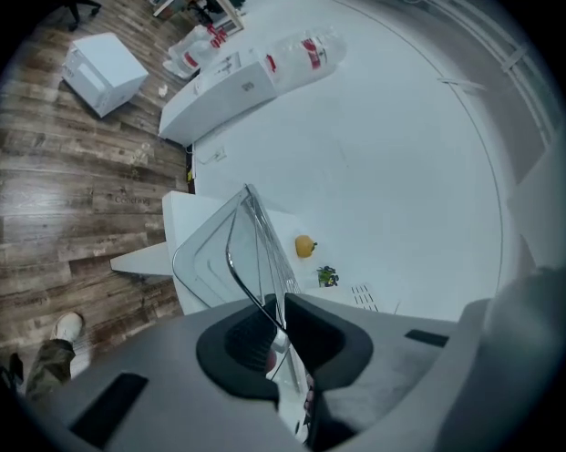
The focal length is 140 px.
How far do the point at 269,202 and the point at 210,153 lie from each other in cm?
60.1

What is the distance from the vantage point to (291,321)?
9.3cm

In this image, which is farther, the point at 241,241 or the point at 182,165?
the point at 182,165

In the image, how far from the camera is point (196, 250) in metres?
0.14

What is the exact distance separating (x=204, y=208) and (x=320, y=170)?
62.3 cm

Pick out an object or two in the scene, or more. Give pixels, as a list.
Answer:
- rack wire [252, 222]

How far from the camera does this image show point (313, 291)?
49.6 centimetres

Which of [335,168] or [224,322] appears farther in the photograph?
[335,168]

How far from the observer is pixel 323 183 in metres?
0.65

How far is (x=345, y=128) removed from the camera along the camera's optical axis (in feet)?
2.01

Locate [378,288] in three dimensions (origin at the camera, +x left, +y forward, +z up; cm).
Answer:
(-48.2, 57.8, -31.1)

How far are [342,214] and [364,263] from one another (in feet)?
0.86

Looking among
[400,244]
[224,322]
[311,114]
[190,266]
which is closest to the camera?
[224,322]

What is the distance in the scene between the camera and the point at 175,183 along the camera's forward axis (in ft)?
2.70

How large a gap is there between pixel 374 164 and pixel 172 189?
1244 mm

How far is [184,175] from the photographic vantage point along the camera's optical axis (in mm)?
905

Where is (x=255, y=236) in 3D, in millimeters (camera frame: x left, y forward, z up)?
(55, 271, -21)

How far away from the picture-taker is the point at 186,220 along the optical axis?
0.14 meters
